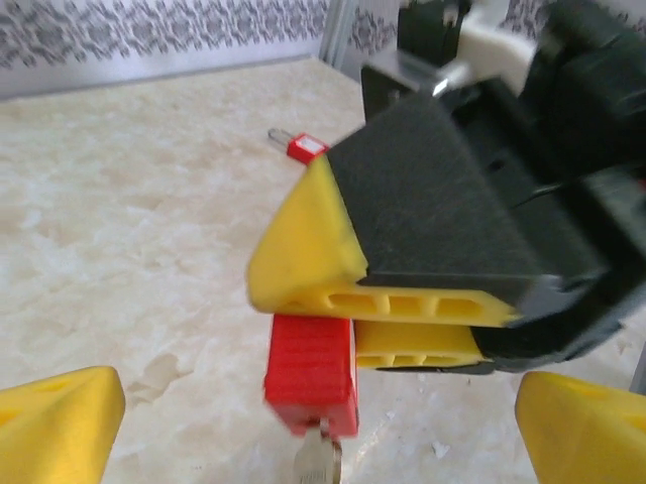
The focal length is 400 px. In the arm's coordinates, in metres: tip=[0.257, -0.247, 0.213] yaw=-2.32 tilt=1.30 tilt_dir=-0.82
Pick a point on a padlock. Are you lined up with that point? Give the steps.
Padlock: pixel (311, 368)
Going straight down, the gripper lands at: (319, 390)
Gap right in the picture ≈ -0.003 m
Gap up in the picture ≈ 0.003 m
Picture right, in the arm's axes = (cos(yaw), sin(yaw)) = (cos(-2.32), sin(-2.32)) = (-0.681, -0.732)
Picture up, in the arm's axes = (-sin(yaw), cos(yaw)) = (0.732, -0.681)
Move = gap right × picture right + gap up × picture up = -0.003 × (-0.681, -0.732) + 0.003 × (0.732, -0.681) = (0.004, 0.000) m
Target = tip + move = (0.257, -0.247) + (0.004, 0.000) = (0.261, -0.247) m
Length of the move = √(0.004² + 0.000²) = 0.004 m
Lined up (within 0.02 m)? 0.004 < 0.02, so yes
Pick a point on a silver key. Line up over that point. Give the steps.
Silver key: pixel (320, 467)
Going straight down, the gripper lands at: (319, 390)
Gap right in the picture ≈ 0.005 m
Gap up in the picture ≈ -0.012 m
Picture right, in the arm's axes = (cos(yaw), sin(yaw)) = (cos(-2.32), sin(-2.32)) = (-0.681, -0.732)
Picture up, in the arm's axes = (-sin(yaw), cos(yaw)) = (0.732, -0.681)
Move = gap right × picture right + gap up × picture up = 0.005 × (-0.681, -0.732) + (-0.012) × (0.732, -0.681) = (-0.012, 0.005) m
Target = tip + move = (0.257, -0.247) + (-0.012, 0.005) = (0.245, -0.242) m
Length of the move = √((-0.012)² + 0.005²) = 0.013 m
Already lined up (within 0.02 m)? 0.013 < 0.02, so yes
